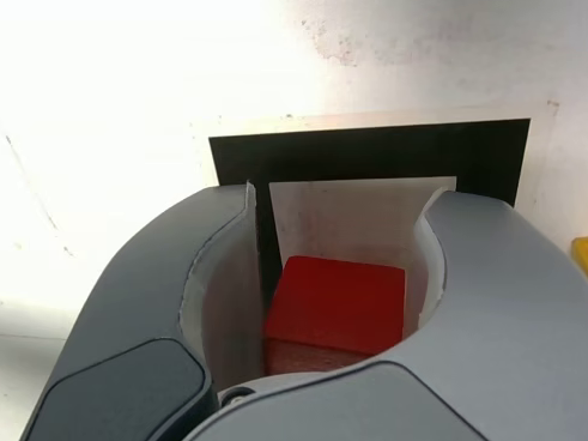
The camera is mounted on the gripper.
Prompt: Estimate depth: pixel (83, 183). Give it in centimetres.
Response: 17.4 cm.

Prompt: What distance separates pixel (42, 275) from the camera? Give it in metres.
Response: 0.209 m.

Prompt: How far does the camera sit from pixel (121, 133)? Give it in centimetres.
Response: 15.9 cm.

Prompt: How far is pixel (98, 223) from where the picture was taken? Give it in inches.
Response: 7.3 in.

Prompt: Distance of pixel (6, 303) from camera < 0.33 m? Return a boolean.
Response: True

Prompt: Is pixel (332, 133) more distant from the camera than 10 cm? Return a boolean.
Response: True

